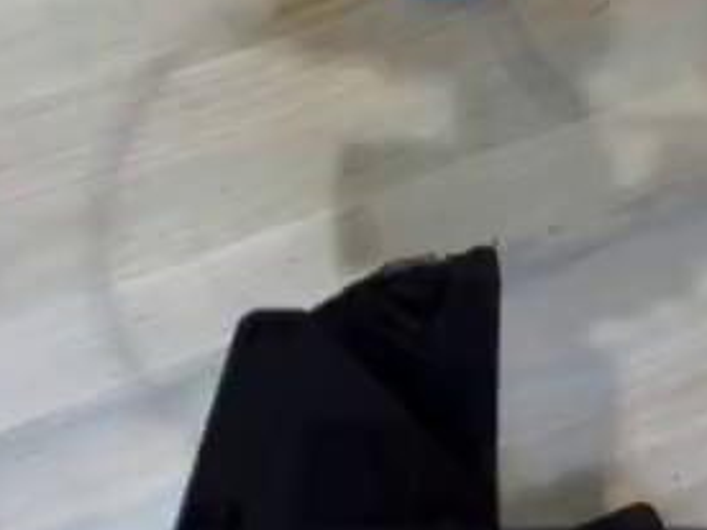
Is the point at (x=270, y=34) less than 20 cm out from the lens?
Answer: No
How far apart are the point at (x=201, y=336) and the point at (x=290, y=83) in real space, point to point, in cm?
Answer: Close to 12.8 cm.
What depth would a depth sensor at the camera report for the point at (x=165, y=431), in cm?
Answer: Depth: 47.4 cm.
